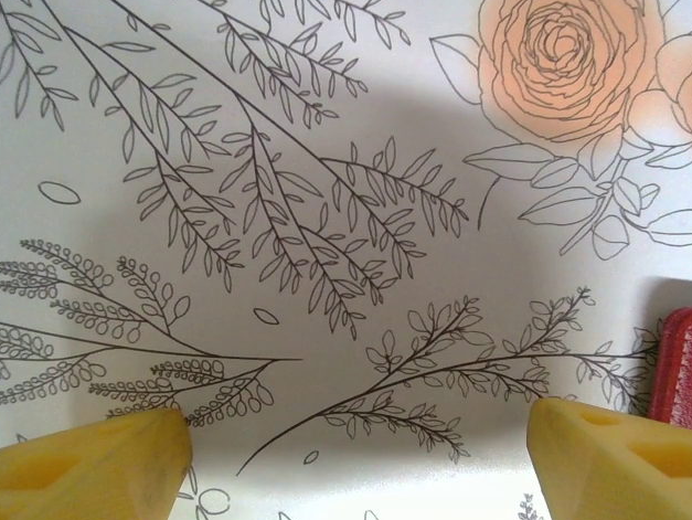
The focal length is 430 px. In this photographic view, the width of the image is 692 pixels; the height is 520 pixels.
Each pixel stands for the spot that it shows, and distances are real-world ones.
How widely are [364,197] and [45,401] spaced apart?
8.0 centimetres

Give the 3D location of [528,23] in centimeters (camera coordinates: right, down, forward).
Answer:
(3.7, -4.8, 8.7)

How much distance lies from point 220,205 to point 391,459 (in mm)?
68

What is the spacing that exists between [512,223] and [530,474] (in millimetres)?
60

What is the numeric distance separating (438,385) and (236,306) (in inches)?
1.88

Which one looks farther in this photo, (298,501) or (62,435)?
(298,501)

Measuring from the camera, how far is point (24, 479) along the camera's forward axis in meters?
0.07

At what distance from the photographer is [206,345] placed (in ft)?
0.30

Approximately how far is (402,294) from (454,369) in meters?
0.02

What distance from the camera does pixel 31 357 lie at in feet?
0.29

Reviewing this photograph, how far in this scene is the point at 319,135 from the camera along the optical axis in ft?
0.29

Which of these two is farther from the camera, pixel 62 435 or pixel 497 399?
pixel 497 399

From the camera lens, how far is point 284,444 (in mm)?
95

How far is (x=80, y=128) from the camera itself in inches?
3.29

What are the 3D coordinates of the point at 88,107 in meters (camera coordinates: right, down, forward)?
(-0.050, -0.030, 0.083)

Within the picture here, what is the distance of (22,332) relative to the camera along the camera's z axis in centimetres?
8.8

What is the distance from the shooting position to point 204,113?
8.5 centimetres

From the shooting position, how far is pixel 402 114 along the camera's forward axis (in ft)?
0.29

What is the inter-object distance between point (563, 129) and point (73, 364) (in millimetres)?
115

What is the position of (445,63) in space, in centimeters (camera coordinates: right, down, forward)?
(2.0, -4.0, 8.7)
